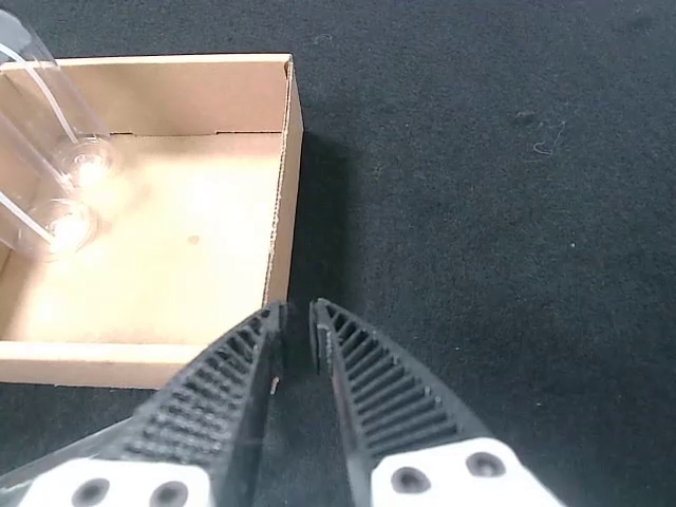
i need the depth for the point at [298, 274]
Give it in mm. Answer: It's 230 mm away.
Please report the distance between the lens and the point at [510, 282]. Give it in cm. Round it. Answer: Depth: 22 cm.
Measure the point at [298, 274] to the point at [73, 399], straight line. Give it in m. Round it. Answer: 0.11 m
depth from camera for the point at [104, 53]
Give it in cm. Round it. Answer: I'd estimate 32 cm.
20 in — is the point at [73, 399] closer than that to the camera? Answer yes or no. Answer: yes
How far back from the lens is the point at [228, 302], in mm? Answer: Approximately 223 mm.
